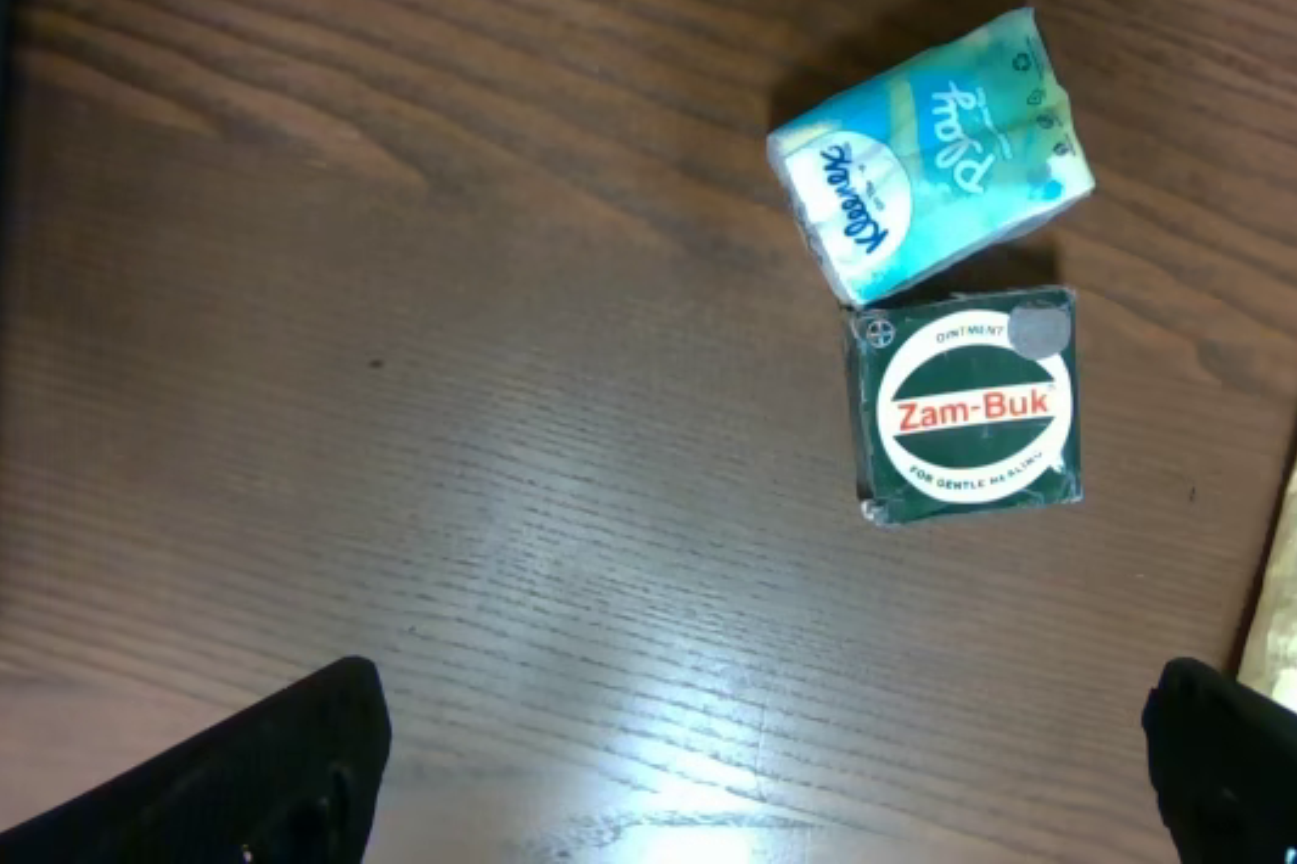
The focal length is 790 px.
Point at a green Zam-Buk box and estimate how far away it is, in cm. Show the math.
Location: (962, 378)
Endpoints: (856, 419), (1076, 393)
Span in the image = √((1076 − 856)² + (419 − 393)²) = 222 px
Real span ≈ 6.3 cm
Depth = focal length × real span ÷ span in the image = 790 × 6.3 ÷ 222 = 22.4 cm
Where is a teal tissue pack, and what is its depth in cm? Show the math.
Location: (930, 161)
Endpoints: (802, 223), (1067, 100)
Span in the image = √((1067 − 802)² + (223 − 100)²) = 292 px
Real span ≈ 7.6 cm
Depth = focal length × real span ÷ span in the image = 790 × 7.6 ÷ 292 = 20.6 cm
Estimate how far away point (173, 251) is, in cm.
23.0
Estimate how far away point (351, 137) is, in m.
0.23
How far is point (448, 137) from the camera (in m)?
0.23
